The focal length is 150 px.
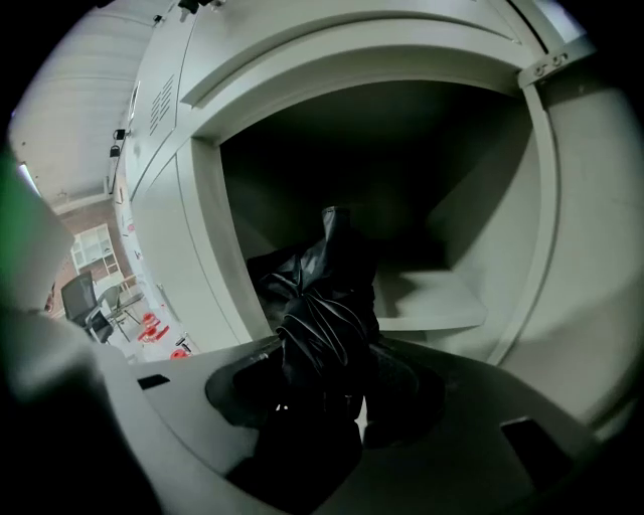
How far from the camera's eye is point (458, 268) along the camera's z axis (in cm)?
16.1

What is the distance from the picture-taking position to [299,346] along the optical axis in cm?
8.3
